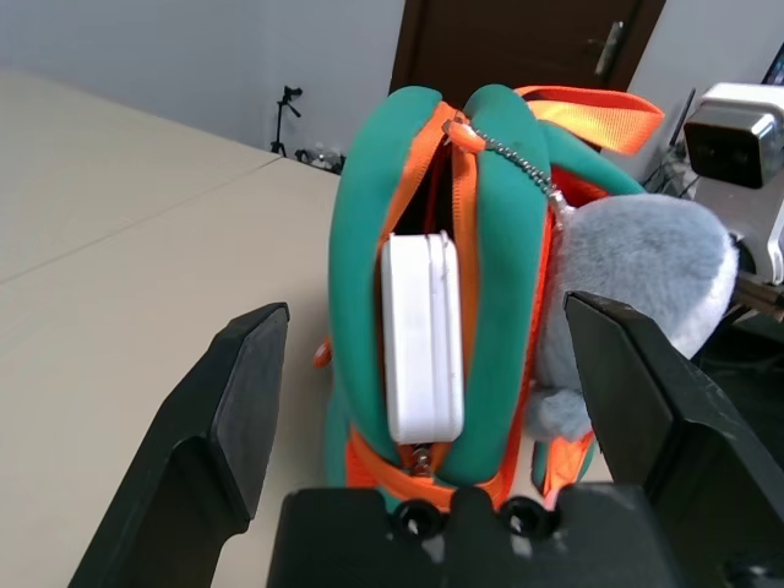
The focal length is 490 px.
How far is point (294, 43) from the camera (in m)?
2.351
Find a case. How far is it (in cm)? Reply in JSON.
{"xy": [423, 338], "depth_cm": 18.7}
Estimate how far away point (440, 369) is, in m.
0.188
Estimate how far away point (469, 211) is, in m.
0.186
